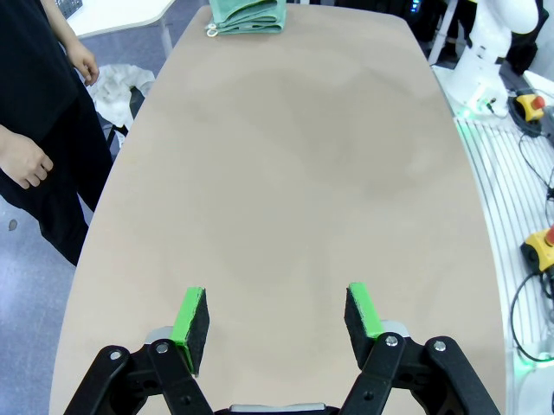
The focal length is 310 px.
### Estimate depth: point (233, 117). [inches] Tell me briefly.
In camera coordinates, point (233, 117) has a depth of 20.2 inches.

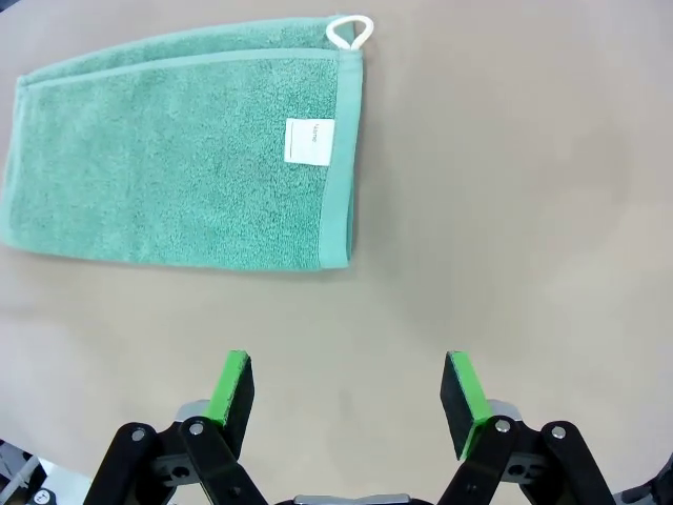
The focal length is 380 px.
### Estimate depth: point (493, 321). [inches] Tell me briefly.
In camera coordinates, point (493, 321) has a depth of 11.0 inches.

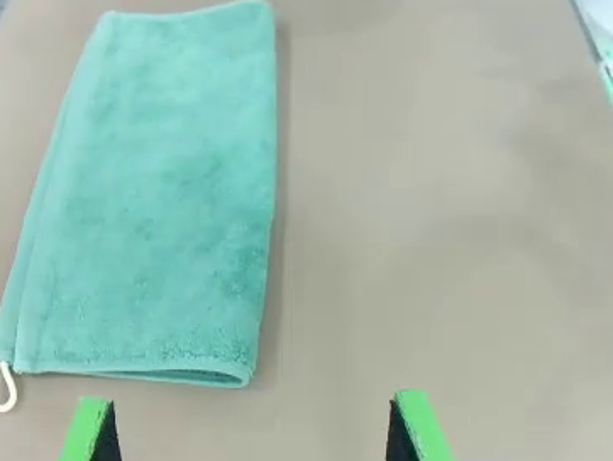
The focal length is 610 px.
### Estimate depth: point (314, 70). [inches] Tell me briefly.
In camera coordinates, point (314, 70) has a depth of 20.3 inches.

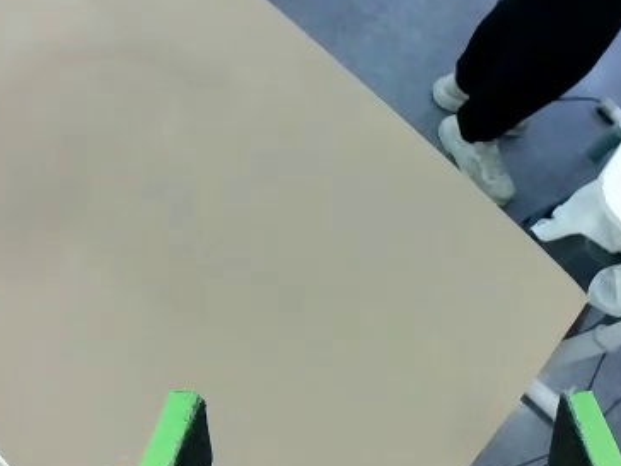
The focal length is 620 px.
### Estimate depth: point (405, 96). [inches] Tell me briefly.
In camera coordinates, point (405, 96) has a depth of 72.2 inches.

